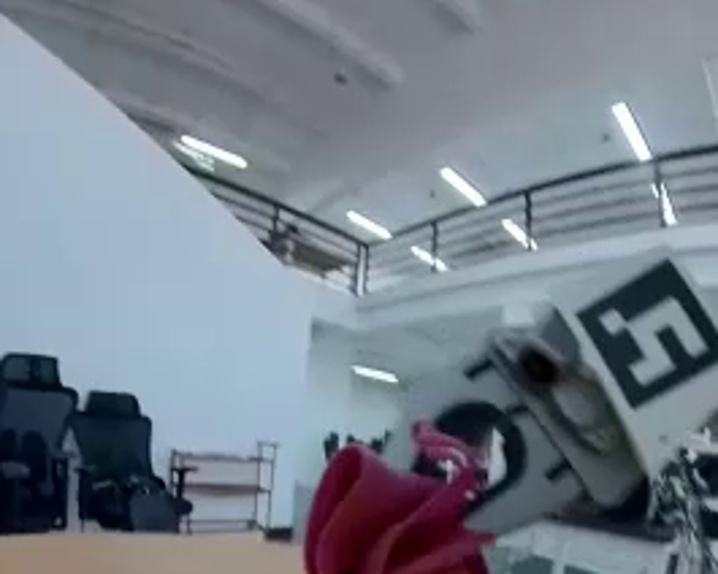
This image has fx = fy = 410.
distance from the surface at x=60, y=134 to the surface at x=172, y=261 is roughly 122 centimetres
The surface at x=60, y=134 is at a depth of 259 centimetres.
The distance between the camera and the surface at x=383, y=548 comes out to 14 centimetres.
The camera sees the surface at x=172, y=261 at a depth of 306 centimetres.
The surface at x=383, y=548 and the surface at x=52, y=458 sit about 225 centimetres from each other.
